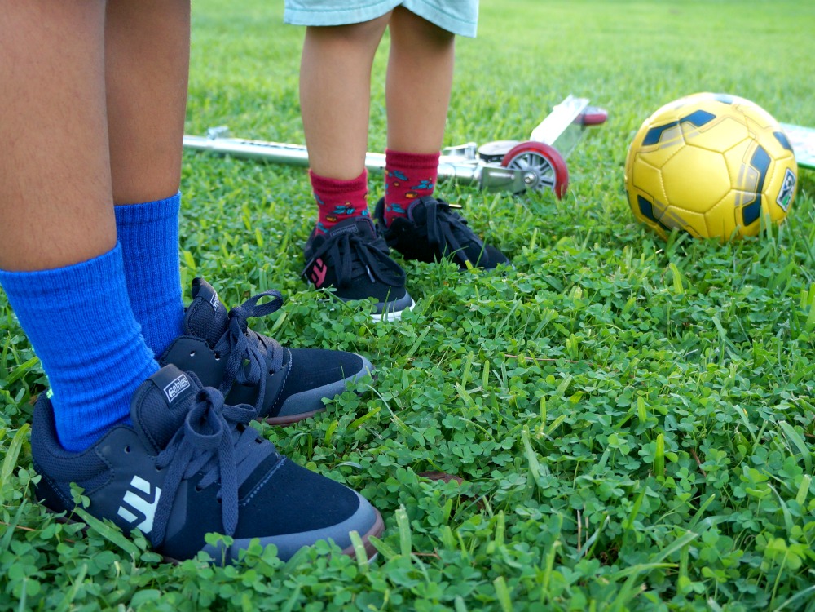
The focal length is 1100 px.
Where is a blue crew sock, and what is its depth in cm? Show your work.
Position in the image: (153, 268)
Endpoints: (147, 203), (160, 355)
Size in the image = sqrt((160 - 147)**2 + (355 - 203)**2) = 153 px
True size ~ 11.4 cm
Distance = focal length * true size / size in the image = 1100 * 11.4 / 153 = 82.0 cm
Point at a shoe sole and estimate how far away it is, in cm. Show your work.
Position in the image: (348, 550)
Endpoints: (42, 506), (380, 535)
Size in the image = sqrt((380 - 42)**2 + (535 - 506)**2) = 339 px
True size ~ 23.3 cm
Distance = focal length * true size / size in the image = 1100 * 23.3 / 339 = 75.6 cm
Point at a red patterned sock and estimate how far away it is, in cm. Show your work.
Position in the image: (407, 180)
Endpoints: (385, 222), (423, 153)
Size in the image = sqrt((423 - 385)**2 + (222 - 153)**2) = 79 px
True size ~ 8.4 cm
Distance = focal length * true size / size in the image = 1100 * 8.4 / 79 = 117.0 cm
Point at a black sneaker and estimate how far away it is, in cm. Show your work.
Position in the image: (197, 478)
Endpoints: (31, 436), (381, 522)
Size in the image = sqrt((381 - 31)**2 + (522 - 436)**2) = 360 px
True size ~ 24.5 cm
Distance = focal length * true size / size in the image = 1100 * 24.5 / 360 = 74.9 cm
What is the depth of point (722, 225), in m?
1.218
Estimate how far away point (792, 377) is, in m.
0.930
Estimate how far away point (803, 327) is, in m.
1.025
